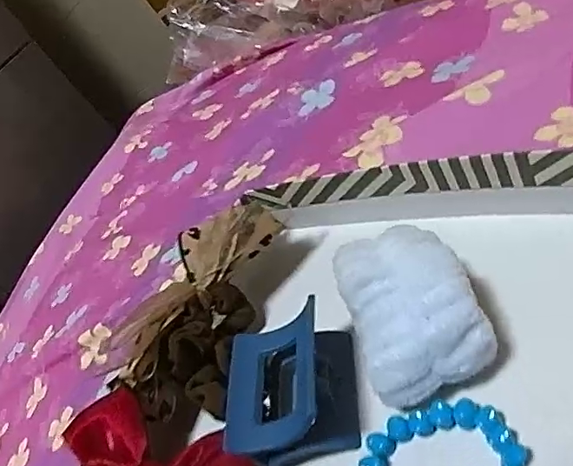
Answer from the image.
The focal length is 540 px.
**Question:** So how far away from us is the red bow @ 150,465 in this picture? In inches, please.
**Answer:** 9 inches

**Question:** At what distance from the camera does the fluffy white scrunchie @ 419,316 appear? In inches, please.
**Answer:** 7 inches

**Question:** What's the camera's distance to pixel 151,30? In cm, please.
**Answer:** 150 centimeters

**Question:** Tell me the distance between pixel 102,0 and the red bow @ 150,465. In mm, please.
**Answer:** 1604 millimeters

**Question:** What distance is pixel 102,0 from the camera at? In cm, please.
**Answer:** 148 centimeters

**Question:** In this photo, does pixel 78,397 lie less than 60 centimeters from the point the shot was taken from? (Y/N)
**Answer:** Y

